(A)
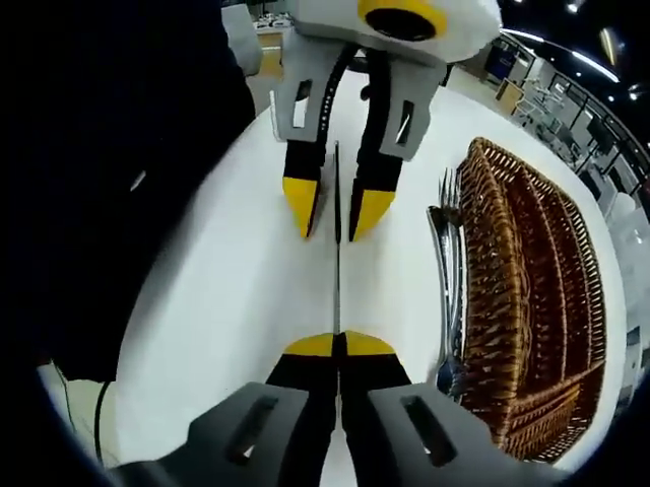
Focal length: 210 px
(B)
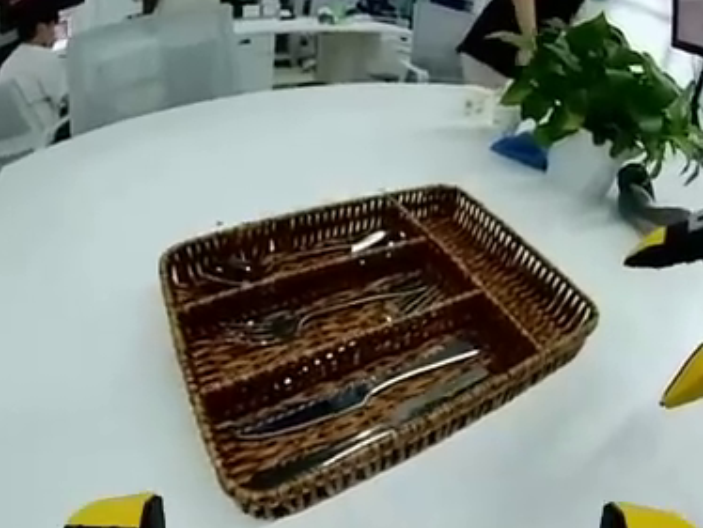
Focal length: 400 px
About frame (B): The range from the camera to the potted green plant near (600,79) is 18 in.
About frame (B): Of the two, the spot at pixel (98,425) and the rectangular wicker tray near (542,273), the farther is the rectangular wicker tray near (542,273).
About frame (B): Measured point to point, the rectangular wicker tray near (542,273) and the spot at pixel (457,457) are 8 in apart.
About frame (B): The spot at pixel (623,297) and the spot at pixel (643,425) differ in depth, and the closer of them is the spot at pixel (643,425).
